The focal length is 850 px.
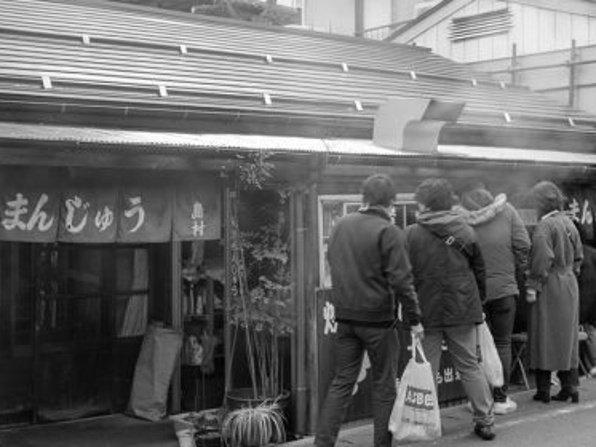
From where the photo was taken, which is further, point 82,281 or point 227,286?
point 82,281

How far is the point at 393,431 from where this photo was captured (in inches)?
277

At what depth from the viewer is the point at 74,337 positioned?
10.0 m

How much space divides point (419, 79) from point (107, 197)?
266 inches

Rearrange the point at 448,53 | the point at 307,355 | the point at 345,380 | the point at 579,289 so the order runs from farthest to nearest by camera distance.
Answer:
the point at 448,53 → the point at 579,289 → the point at 307,355 → the point at 345,380

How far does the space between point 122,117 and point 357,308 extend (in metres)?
3.15

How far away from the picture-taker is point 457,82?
13.5 m

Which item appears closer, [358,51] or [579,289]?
[579,289]

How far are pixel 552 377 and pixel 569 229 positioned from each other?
1950 mm

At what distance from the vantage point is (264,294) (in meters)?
8.65

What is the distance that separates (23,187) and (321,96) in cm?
448

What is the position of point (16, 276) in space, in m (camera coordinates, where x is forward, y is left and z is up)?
(9.57, 3.11, -0.59)

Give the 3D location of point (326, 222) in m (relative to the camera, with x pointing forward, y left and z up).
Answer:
(8.68, -0.30, 0.01)

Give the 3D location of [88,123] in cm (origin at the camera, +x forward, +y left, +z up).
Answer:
(817, 199, 95)

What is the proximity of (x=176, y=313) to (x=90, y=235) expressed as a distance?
120 inches

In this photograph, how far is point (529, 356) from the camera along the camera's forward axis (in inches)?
363

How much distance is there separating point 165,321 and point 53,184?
3.49 metres

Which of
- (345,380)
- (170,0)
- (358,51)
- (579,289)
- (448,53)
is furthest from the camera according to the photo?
(170,0)

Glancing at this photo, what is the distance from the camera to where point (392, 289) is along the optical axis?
698 cm

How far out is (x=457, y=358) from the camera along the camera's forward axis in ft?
25.0

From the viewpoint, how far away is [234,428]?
26.1 feet

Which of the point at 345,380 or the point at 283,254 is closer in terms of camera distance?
the point at 345,380

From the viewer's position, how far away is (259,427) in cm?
798
